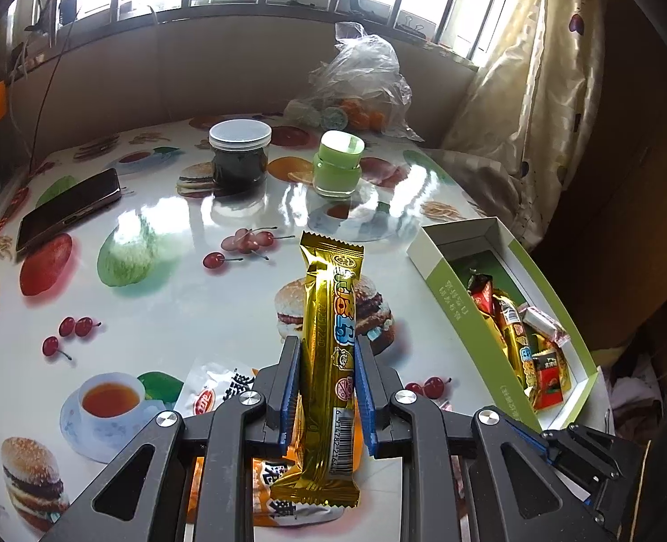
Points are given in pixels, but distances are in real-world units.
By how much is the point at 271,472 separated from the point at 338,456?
0.073 m

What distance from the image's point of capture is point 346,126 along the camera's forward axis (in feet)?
1.439

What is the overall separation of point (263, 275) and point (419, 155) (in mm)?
368

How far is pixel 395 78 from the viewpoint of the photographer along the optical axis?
0.353 metres

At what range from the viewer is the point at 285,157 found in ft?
1.138

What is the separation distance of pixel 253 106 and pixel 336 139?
0.952ft

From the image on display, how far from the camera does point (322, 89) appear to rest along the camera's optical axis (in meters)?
0.378

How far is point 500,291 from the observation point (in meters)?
0.254

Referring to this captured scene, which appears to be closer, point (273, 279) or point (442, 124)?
point (273, 279)

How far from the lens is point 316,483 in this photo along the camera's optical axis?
8.2cm

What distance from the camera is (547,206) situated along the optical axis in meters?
0.539

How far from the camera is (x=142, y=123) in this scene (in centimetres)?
36.3

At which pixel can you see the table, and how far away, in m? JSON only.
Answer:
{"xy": [147, 225], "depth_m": 0.225}

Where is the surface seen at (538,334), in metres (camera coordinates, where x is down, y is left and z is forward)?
(0.067, -0.222, 0.232)

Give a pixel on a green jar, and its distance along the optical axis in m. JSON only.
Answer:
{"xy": [339, 164], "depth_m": 0.275}

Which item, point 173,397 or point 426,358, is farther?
point 426,358

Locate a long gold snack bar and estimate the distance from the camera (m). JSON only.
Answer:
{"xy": [332, 332], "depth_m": 0.111}

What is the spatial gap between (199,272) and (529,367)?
0.978ft

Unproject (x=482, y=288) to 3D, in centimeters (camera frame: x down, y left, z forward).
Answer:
(1.7, -14.7, 24.3)

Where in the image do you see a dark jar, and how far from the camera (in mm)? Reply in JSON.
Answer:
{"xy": [238, 153], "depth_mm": 257}

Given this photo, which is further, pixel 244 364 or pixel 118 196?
pixel 118 196
